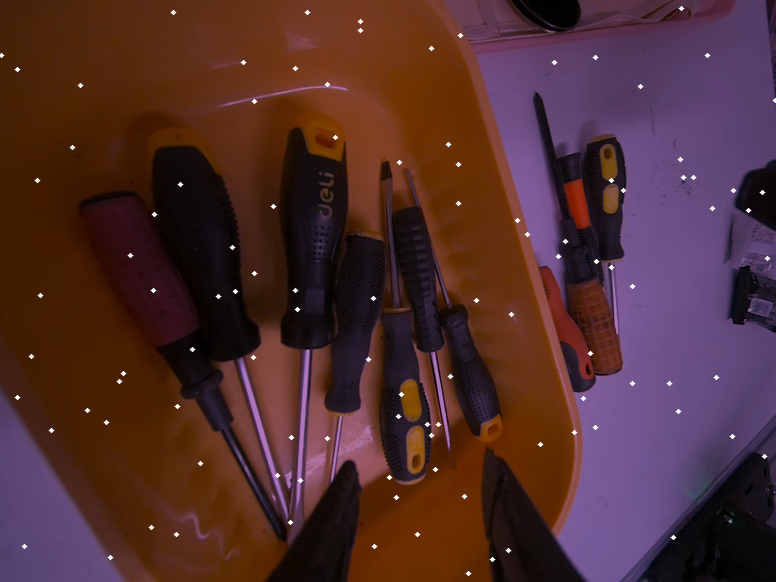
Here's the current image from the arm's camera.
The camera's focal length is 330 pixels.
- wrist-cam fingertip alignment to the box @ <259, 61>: 6.7 cm to the left, 10.5 cm up.
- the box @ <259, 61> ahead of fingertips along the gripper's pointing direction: 9.7 cm.
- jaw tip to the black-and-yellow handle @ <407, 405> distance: 6.9 cm.
